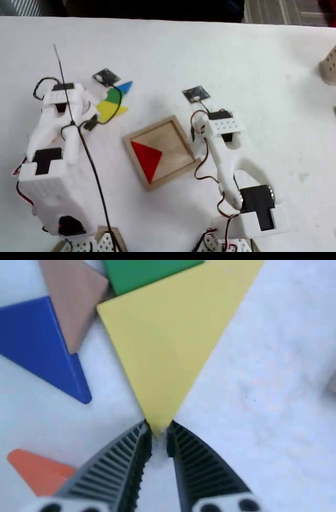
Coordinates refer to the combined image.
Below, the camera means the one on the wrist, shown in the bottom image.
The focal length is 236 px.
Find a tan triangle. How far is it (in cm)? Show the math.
Position in the image: (73, 297)
Opposite edges: (53, 307), (107, 289)
Span in the image = √((107 - 53)² + (307 - 289)²) = 57 px
Actual span ≈ 2.3 cm
Distance = focal length · actual span / span in the image = 236 · 2.3 / 57 = 9.5 cm
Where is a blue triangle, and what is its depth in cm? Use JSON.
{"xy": [41, 338], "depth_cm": 10.2}
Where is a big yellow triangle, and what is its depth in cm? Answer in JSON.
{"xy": [173, 349], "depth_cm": 10.1}
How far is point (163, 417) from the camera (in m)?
0.112
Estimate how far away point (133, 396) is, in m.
0.117
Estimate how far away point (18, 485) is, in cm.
14.1
